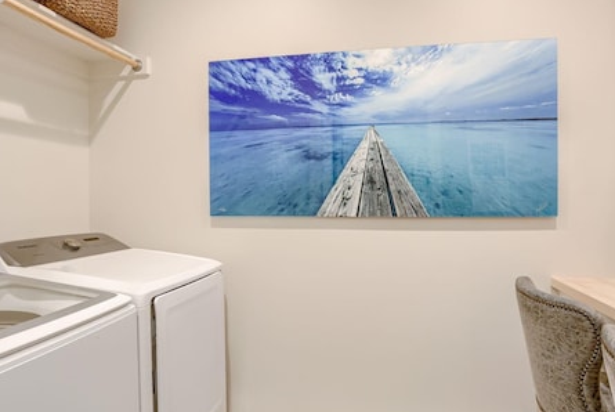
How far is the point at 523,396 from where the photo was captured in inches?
65.7

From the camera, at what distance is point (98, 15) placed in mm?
1831

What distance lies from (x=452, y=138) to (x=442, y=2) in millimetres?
622

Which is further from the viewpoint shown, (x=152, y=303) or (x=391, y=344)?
(x=391, y=344)

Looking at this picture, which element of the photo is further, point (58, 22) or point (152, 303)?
point (58, 22)

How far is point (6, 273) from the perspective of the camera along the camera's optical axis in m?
1.37

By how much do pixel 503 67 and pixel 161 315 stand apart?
1.69 metres

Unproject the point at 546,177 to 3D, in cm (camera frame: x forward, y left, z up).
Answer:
(163, -103, 12)

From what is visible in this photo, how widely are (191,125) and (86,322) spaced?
1.20 m

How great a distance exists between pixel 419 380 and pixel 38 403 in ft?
4.83

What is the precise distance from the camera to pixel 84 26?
1.84 m

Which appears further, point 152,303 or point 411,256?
point 411,256

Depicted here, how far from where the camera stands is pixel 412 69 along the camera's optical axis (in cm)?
174

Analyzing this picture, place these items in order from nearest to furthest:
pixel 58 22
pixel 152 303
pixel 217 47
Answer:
1. pixel 152 303
2. pixel 58 22
3. pixel 217 47

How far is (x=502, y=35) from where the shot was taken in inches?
66.7

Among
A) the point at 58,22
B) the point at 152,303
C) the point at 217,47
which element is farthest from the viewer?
the point at 217,47

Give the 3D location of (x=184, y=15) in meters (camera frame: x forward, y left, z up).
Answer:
(2.00, 0.62, 0.96)

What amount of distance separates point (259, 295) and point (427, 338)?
823 mm

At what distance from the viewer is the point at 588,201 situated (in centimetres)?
163

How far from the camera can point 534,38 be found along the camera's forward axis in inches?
65.6

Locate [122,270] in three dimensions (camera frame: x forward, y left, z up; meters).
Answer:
(1.47, 0.69, -0.24)

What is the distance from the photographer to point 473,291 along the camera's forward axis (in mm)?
1713

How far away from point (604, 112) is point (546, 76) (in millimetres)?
295
